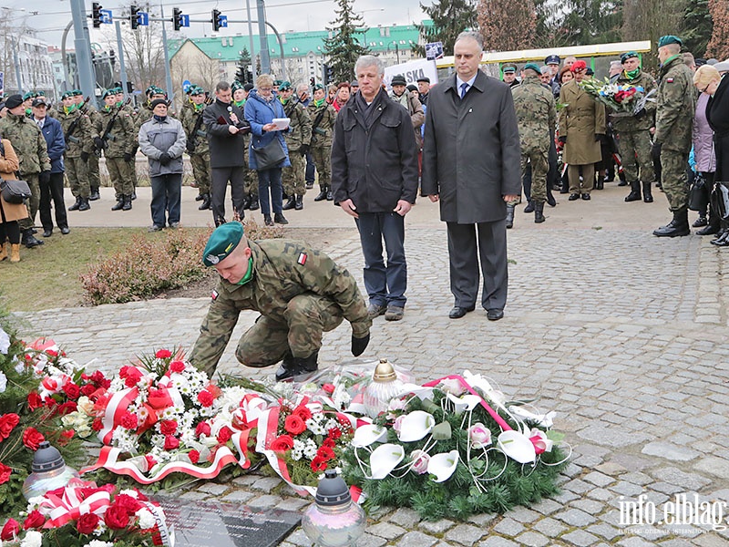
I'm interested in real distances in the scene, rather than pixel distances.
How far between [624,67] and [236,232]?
10142 mm

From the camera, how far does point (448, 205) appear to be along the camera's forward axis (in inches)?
274

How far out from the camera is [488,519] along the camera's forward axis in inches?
144

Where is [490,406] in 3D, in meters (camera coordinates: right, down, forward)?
(0.63, 0.66, 4.09)

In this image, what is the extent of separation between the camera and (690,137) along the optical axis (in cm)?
989

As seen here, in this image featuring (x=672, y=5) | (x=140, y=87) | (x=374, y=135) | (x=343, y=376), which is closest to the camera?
(x=343, y=376)

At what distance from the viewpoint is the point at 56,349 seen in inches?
225

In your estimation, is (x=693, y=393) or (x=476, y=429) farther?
(x=693, y=393)

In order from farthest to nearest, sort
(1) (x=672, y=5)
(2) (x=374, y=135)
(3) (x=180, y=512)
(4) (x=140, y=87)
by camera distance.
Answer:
(4) (x=140, y=87), (1) (x=672, y=5), (2) (x=374, y=135), (3) (x=180, y=512)

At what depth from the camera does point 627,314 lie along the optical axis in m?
6.91

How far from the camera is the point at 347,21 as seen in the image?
4649 centimetres

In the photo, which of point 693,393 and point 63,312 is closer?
point 693,393

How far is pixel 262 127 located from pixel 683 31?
32407 millimetres

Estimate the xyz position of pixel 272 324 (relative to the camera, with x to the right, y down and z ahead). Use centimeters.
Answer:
(-60, 33, 534)

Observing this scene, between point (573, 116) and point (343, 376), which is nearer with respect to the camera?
point (343, 376)

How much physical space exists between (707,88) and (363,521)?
7.77 meters

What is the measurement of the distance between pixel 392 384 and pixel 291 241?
1.26 m

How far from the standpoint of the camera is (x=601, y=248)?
32.2 feet

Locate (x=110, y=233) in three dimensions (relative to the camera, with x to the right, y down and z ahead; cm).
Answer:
(-403, -63, 1295)

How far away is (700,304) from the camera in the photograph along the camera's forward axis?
7.01 m

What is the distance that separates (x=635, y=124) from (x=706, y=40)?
29352 millimetres

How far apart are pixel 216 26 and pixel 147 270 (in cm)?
3009

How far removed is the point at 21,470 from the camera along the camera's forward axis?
407 centimetres
